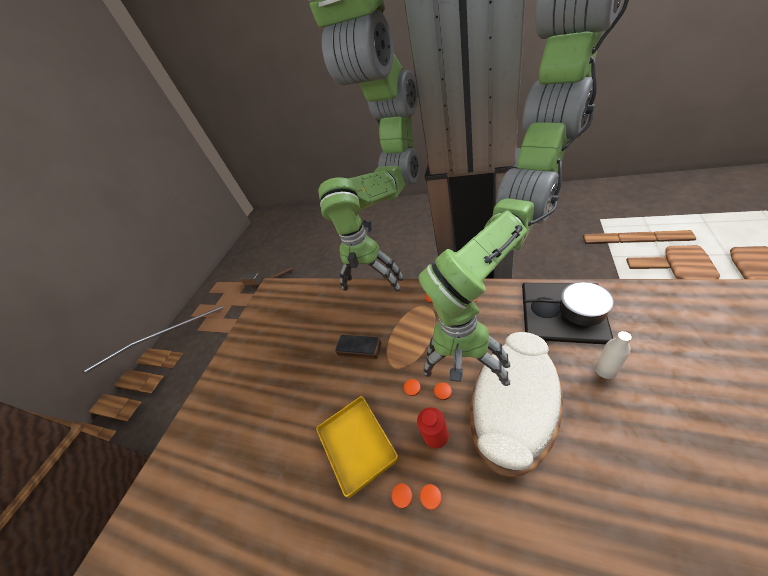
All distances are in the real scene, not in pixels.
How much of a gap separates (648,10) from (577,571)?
2.48m

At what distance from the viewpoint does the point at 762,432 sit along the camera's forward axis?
0.59m

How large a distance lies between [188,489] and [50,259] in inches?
71.38

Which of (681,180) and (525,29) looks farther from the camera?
(681,180)

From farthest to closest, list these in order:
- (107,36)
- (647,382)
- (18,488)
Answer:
(107,36) > (18,488) > (647,382)

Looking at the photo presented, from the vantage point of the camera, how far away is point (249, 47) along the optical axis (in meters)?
2.21

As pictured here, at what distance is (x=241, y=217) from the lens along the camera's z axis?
307.4 cm

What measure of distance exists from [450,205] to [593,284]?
0.47 metres

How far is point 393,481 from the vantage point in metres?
0.69

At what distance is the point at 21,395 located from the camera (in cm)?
165.2

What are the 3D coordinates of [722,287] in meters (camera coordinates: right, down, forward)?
(0.867, -0.001, 0.800)

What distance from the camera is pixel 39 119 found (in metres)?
1.70

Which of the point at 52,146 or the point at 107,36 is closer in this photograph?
the point at 52,146

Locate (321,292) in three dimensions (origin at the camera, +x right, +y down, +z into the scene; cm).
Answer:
(-23.1, 1.7, 115.5)

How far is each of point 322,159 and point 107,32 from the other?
152.3cm

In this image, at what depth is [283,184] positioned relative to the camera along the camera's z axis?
10.001ft

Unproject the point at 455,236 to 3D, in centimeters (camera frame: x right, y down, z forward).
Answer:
(25.7, -18.5, 112.1)

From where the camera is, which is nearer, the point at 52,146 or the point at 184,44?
the point at 52,146

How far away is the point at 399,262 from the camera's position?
7.356 ft

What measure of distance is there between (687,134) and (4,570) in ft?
13.14

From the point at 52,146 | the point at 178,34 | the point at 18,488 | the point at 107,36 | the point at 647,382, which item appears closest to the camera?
the point at 647,382

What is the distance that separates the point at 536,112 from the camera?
586 mm

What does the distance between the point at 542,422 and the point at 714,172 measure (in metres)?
2.58
